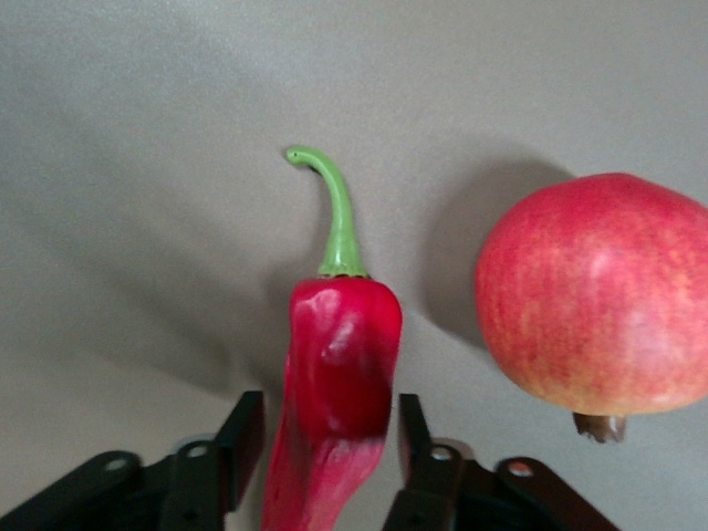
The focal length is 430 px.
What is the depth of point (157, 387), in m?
0.172
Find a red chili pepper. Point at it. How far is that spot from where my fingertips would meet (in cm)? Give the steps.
Where the fingertips would meet: pixel (330, 432), depth ≈ 16.4 cm
Red chili pepper: pixel (337, 376), depth ≈ 13.9 cm
Forward = object depth − fingertip depth = 13.9 − 16.4 = -2.5 cm
Right of the fingertips ≈ 0.4 cm
Down from the fingertips ≈ -2.8 cm
Distance = √(forward² + right² + down²) = √((-2.5)² + 0.4² + (-2.8)²) = 3.8 cm
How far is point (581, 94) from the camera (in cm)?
16.2
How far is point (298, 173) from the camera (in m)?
0.159
